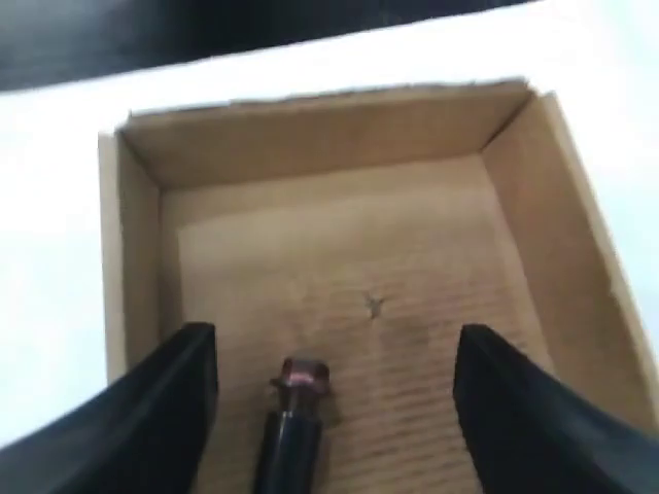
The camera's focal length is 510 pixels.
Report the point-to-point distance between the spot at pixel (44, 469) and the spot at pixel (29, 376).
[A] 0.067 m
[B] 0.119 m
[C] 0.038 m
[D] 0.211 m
B

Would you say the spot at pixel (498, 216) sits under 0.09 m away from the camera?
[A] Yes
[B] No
B

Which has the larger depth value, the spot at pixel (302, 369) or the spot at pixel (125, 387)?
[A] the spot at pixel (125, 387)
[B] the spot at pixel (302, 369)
B

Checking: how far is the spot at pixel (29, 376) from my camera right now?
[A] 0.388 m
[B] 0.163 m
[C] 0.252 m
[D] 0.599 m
B

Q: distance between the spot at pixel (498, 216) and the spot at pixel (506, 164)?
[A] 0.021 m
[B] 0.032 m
A

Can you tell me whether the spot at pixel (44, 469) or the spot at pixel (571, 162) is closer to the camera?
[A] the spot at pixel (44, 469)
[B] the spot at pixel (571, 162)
A

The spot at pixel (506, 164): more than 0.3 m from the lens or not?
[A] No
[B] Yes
A

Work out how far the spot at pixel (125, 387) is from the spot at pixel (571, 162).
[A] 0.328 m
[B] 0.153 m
B

